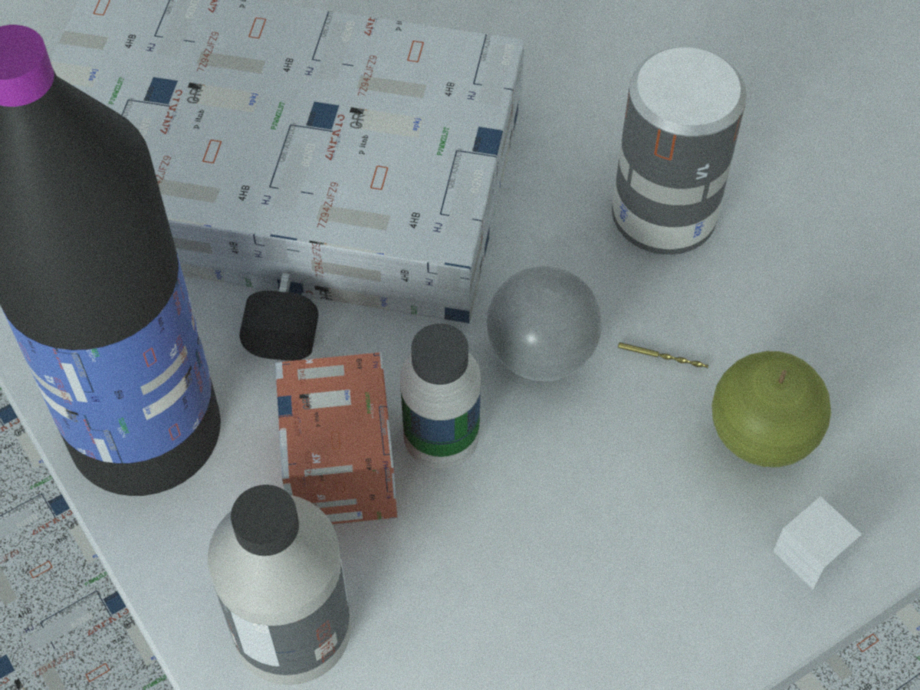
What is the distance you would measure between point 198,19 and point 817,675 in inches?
43.89

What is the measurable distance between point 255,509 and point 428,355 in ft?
0.464

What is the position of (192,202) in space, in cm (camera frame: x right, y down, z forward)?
(-15.7, -8.4, 88.2)

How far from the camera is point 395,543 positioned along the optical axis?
0.828 meters

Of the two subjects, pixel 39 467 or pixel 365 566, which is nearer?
pixel 365 566

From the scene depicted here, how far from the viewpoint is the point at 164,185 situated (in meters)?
0.888

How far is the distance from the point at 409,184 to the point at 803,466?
0.921 ft

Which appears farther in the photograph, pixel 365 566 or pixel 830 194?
pixel 830 194

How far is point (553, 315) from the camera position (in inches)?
32.75

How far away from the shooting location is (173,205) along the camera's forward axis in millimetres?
881

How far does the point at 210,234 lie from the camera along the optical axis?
0.878 metres

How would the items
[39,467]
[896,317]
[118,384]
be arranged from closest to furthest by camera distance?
[118,384], [896,317], [39,467]

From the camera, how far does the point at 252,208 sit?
0.879 metres

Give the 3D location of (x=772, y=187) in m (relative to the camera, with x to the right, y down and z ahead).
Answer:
(0.200, -0.101, 0.960)

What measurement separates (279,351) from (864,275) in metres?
0.360

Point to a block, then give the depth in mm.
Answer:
[816, 542], 796 mm

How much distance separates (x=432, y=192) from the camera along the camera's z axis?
0.886 meters

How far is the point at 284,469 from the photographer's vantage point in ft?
2.567
